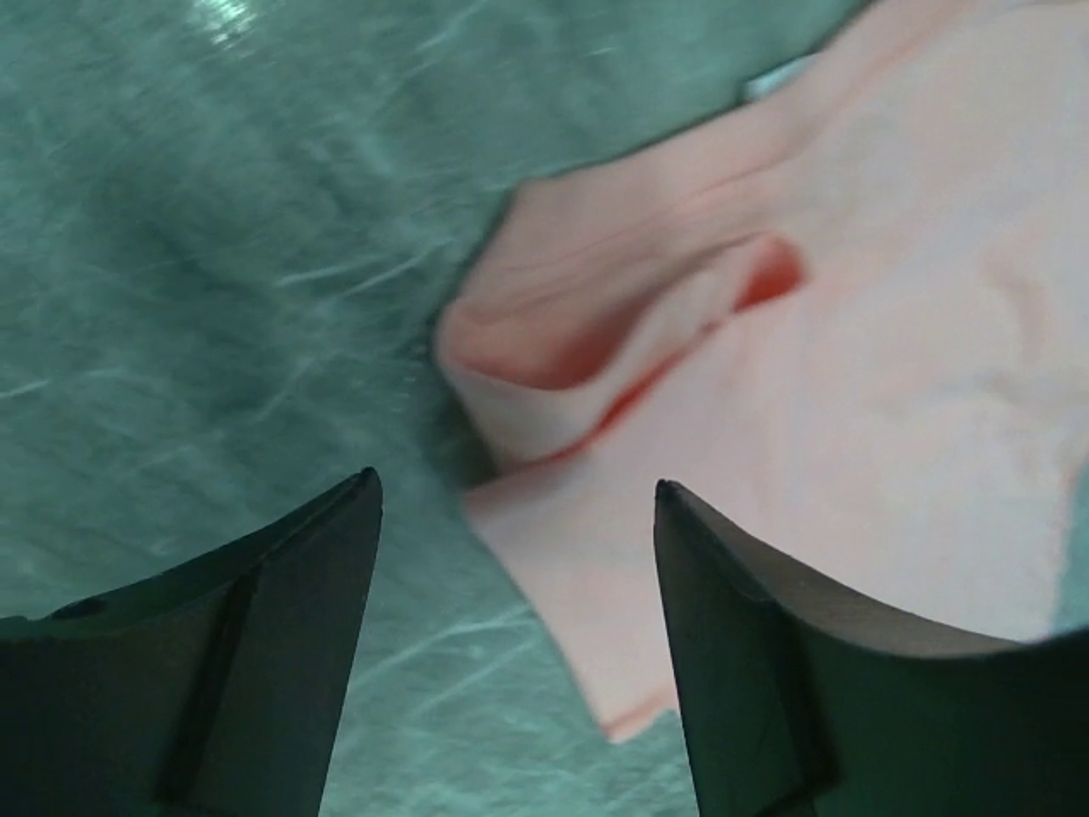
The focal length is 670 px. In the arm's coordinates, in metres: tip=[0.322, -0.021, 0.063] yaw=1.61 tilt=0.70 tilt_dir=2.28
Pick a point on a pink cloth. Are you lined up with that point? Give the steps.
Pink cloth: at (807, 310)
Spot straight below the gripper: (430, 413)
Error right in the picture ≈ 0.146 m
Error up in the picture ≈ 0.007 m
Picture right, in the arm's axes = (cos(yaw), sin(yaw)) = (cos(1.61), sin(1.61)) = (-0.039, 0.999)
Picture up, in the arm's axes = (-sin(yaw), cos(yaw)) = (-0.999, -0.039)
Move = error right × picture right + error up × picture up = 0.146 × (-0.039, 0.999) + 0.007 × (-0.999, -0.039) = (-0.013, 0.146) m
New position = tip + move = (0.322, -0.021) + (-0.013, 0.146) = (0.309, 0.125) m
Distance to move = √((-0.013)² + 0.146²) = 0.147 m
Lined up (within 0.02 m)? 0.147 ≥ 0.02, so no
